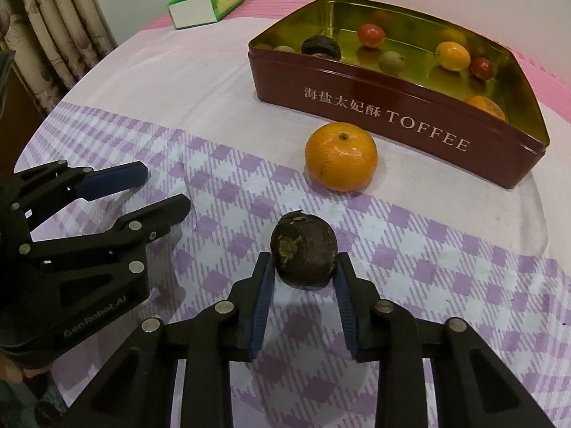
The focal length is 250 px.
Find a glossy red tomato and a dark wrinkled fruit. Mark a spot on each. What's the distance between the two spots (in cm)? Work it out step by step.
Glossy red tomato: at (370, 34), depth ≈ 21.8 cm
Dark wrinkled fruit: at (303, 239), depth ≈ 10.9 cm
Gap across the image ≈ 20.6 cm
Depth gap = 21.8 − 10.9 = 10.9 cm
Straight-line distance = √(gap across the image² + depth gap²) = √(20.6² + 10.9²) = 23.3 cm
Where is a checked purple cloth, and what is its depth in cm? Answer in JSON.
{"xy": [292, 405], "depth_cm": 9.1}
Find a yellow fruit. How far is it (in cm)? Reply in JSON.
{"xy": [451, 54], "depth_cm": 19.5}
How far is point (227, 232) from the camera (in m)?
0.141
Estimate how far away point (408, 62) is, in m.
0.224
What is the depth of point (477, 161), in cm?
14.1
